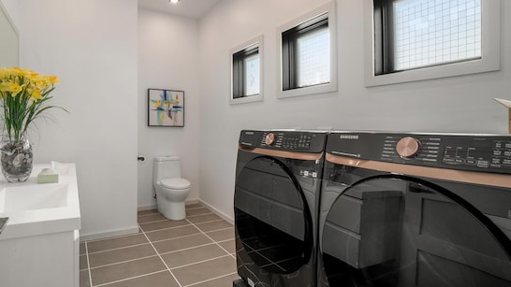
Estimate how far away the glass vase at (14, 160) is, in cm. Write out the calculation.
Opposite edges: (16, 140), (16, 182)
Actual size ~ 26.7 cm
Size in pixels = 182 - 140 = 42 px
Focal length ~ 280 px
Distance from the camera = focal length * actual size / size in pixels = 280 * 26.7 / 42 = 178.0 cm
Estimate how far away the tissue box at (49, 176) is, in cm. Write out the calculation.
Opposite edges: (37, 175), (58, 175)
Actual size ~ 14.0 cm
Size in pixels = 58 - 37 = 21 px
Distance from the camera = focal length * actual size / size in pixels = 280 * 14.0 / 21 = 186.7 cm
